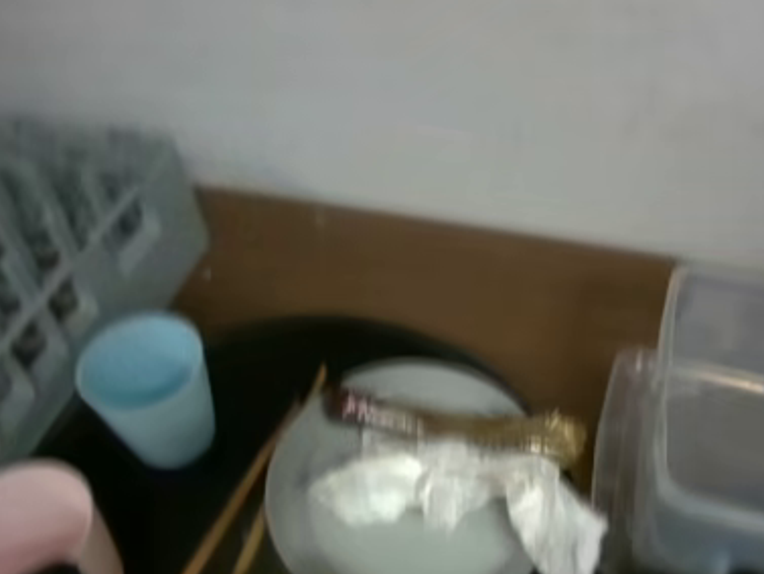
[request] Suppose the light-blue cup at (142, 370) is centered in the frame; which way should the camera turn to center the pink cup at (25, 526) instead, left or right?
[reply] left
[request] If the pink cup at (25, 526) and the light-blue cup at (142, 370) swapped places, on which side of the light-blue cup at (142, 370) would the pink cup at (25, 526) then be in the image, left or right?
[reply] right
